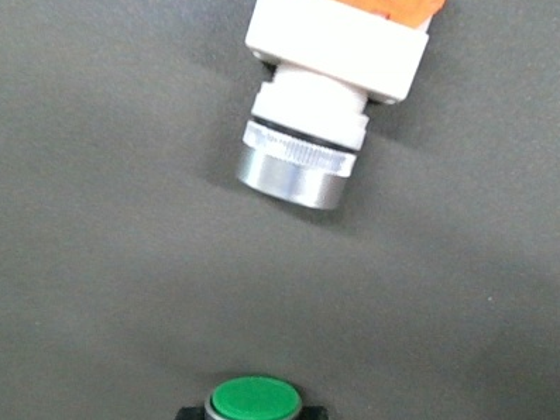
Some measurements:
### What's the camera's distance to the spot at pixel (140, 81)? (in millimetres)
Judging by eye, the spot at pixel (140, 81) is 151 millimetres from the camera.

### camera to the spot at pixel (387, 138) distance pls
(in millimetres)
Relative to the camera, the spot at pixel (387, 138) sits at a depth of 149 millimetres.

### What is the range offset of the spot at pixel (265, 254) behind the spot at pixel (327, 82)? (in millimetres)
Relative to the camera, the spot at pixel (265, 254) is deeper than the spot at pixel (327, 82) by 32 millimetres.

### In this picture, how far from the camera is the spot at pixel (443, 134)? (in millimetres)
From the viewpoint of this photo, the spot at pixel (443, 134) is 148 millimetres away.

### From the camera's point of view, is the spot at pixel (528, 251) more than 80 millimetres away? (Y/N)
Y

